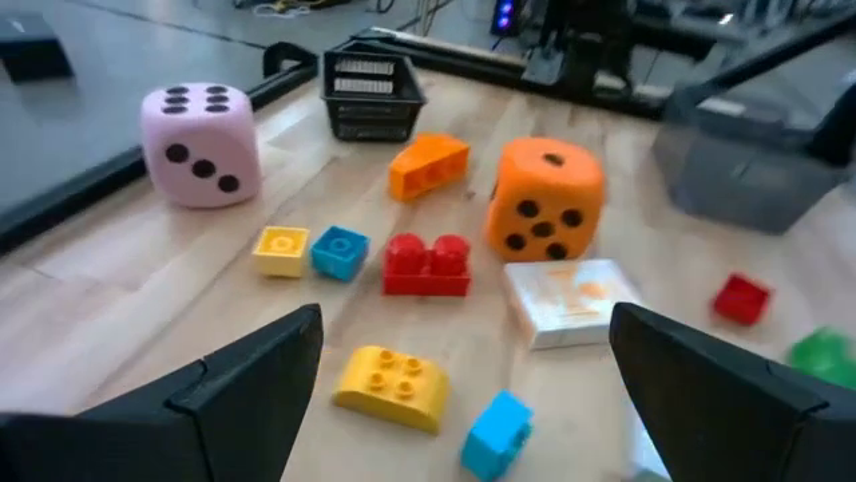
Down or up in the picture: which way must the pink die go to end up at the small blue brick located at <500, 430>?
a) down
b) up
a)

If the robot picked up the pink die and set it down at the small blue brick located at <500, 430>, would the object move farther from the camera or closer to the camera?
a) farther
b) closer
b)

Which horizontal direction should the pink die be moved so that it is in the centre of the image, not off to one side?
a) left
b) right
b)

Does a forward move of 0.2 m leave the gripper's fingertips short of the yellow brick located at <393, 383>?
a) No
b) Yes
a)

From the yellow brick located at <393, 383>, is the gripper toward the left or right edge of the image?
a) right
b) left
a)

